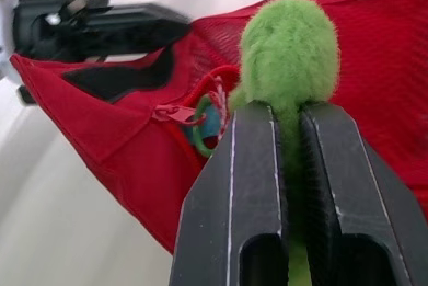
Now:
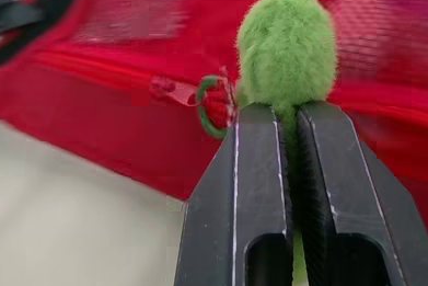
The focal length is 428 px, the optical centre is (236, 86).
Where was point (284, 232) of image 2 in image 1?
on the gripper
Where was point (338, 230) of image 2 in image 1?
on the gripper
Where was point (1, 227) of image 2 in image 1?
out of view
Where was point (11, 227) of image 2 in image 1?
out of view
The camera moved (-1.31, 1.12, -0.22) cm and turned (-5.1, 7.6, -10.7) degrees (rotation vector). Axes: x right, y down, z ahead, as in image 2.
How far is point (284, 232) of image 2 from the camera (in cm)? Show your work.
Match in image 1: it moves with the camera, so can't triangulate
Depth ≈ 5.8 cm
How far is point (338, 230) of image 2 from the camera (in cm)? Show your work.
Match in image 1: it moves with the camera, so can't triangulate
Depth ≈ 5.8 cm
